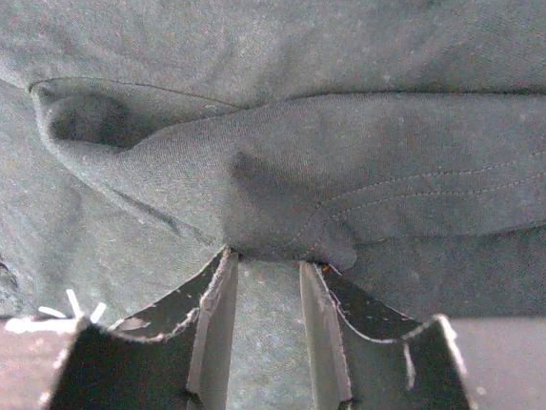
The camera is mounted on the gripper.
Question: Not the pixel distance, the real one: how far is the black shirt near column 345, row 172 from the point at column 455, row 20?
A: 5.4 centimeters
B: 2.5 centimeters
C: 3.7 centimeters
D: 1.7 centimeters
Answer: A

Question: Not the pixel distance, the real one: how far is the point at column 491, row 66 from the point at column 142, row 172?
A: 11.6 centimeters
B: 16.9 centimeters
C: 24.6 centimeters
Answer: A

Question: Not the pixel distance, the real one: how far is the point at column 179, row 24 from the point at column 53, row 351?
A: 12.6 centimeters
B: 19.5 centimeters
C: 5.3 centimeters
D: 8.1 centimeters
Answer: A

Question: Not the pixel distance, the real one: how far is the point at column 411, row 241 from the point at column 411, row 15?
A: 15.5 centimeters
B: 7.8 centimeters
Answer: B

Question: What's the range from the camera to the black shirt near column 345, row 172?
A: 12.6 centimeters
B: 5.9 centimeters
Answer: A

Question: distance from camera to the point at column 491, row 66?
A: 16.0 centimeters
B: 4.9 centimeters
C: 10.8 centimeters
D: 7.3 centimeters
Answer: C

